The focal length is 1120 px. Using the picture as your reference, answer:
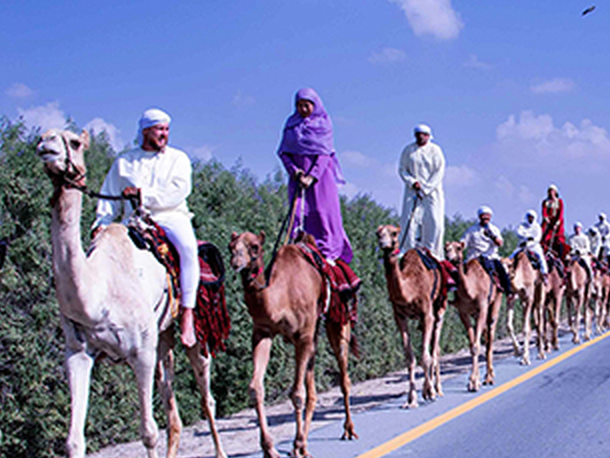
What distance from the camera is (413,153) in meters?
15.3

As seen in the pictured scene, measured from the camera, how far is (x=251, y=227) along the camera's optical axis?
629 inches

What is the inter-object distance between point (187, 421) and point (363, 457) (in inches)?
196

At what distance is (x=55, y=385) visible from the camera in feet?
36.3

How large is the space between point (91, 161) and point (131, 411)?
3.09m

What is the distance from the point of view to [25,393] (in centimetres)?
1068

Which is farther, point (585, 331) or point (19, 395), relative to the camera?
point (585, 331)

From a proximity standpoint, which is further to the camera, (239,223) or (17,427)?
(239,223)

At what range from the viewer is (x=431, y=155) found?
15.3 m

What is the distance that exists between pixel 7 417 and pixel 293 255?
299 centimetres

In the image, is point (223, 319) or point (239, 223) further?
point (239, 223)

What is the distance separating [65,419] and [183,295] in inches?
123

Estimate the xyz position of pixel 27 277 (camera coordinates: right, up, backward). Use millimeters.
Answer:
(-2569, -465, -10900)

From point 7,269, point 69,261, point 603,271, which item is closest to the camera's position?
point 69,261

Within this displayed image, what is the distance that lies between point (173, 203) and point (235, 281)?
5.80m

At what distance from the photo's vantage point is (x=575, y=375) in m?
17.1

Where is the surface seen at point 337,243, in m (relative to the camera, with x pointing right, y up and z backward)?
(0.34, -0.15, -11.65)

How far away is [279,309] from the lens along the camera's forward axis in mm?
9995

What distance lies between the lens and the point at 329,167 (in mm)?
11589

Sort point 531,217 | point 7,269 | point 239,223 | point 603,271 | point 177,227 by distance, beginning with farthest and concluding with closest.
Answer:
point 603,271 → point 531,217 → point 239,223 → point 7,269 → point 177,227

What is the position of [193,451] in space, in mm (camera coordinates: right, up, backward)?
(-1110, -2221, -11279)

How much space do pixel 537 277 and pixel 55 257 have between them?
626 inches

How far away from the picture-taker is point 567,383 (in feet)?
52.0
